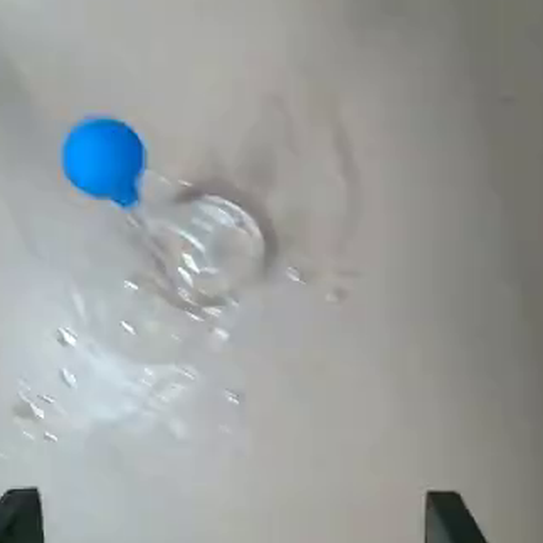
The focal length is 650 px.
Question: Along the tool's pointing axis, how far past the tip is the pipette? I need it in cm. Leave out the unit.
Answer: 11.7

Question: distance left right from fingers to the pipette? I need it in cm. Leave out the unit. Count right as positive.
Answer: -6.1

